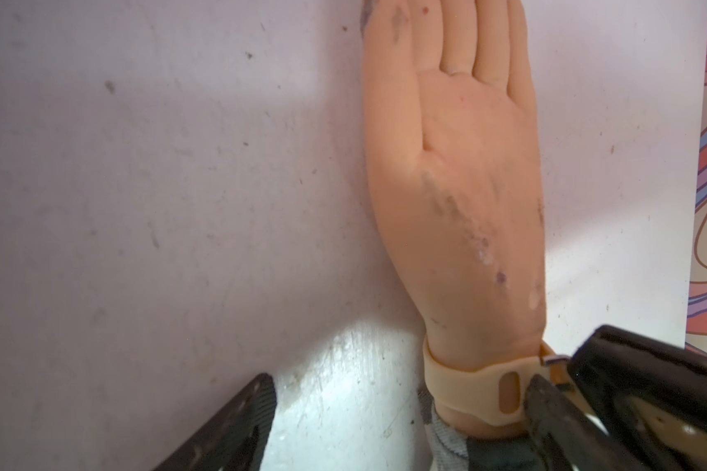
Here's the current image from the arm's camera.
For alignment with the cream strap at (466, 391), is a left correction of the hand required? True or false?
false
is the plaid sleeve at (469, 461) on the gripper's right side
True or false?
true
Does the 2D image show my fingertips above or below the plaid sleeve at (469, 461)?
Above.
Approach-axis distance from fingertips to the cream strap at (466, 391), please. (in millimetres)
Roughly 9 millimetres.
